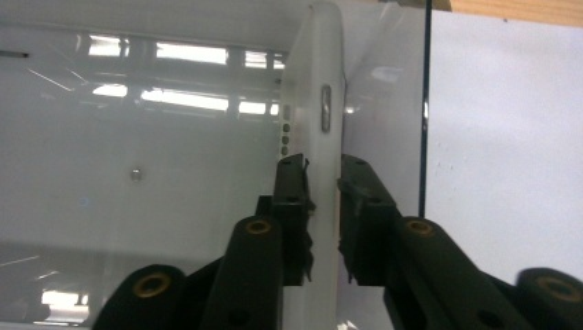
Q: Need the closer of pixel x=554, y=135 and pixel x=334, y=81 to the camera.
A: pixel x=334, y=81
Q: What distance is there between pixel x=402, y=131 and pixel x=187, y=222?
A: 0.134 m
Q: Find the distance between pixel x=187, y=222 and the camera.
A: 0.166 m
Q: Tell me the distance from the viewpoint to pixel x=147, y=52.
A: 0.175 m
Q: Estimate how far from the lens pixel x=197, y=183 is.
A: 0.168 m
